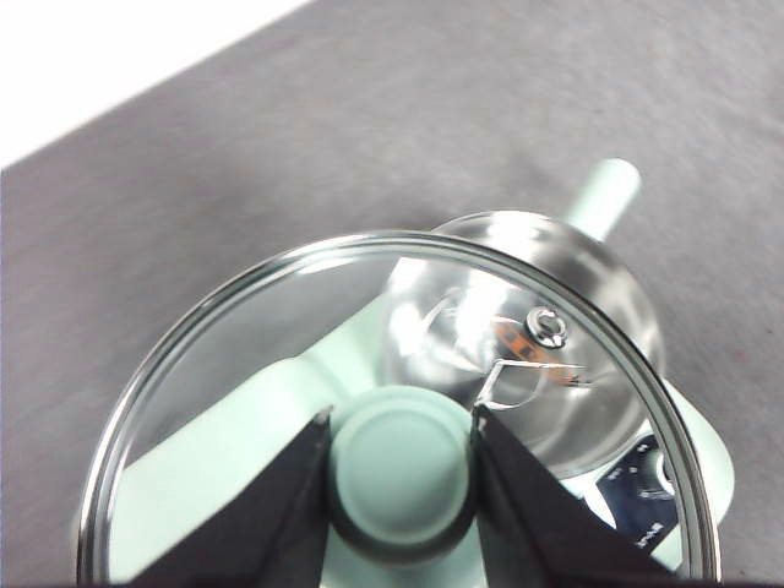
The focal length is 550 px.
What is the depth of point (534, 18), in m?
0.595
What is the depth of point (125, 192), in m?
0.486
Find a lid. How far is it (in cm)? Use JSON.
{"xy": [159, 466], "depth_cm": 32.0}
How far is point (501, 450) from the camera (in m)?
0.098
